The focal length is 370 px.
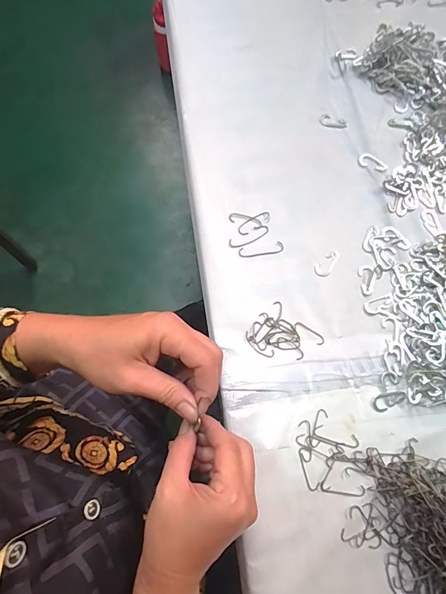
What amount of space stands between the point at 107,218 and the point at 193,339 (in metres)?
1.298

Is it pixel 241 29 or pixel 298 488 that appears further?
pixel 241 29

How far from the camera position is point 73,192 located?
1.508 m

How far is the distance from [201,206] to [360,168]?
0.213 metres

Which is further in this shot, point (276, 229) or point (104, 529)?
point (276, 229)

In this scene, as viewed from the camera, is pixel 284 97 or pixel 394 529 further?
pixel 284 97

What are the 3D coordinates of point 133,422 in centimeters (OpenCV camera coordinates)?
(-11.7, 16.5, 47.2)

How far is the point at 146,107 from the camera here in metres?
1.577

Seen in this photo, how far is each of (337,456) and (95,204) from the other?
54.33 inches

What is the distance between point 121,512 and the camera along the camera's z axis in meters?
0.281

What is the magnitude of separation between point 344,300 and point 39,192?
4.775 ft

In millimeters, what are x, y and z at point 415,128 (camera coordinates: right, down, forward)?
(262, -227, 511)

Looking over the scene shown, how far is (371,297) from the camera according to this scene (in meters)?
0.421

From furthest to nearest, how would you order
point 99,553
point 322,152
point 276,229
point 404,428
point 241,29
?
1. point 241,29
2. point 322,152
3. point 276,229
4. point 404,428
5. point 99,553

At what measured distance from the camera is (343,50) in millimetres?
568

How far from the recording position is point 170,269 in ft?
4.390

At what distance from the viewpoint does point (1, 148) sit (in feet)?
5.198

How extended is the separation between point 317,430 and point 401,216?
0.925 feet

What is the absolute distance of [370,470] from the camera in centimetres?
35.1

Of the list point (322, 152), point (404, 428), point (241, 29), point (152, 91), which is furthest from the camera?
point (152, 91)

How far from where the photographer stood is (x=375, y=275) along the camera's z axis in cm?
42.9

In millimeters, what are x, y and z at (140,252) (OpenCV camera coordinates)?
(-302, -158, 1377)

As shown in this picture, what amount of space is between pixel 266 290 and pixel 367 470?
8.48 inches
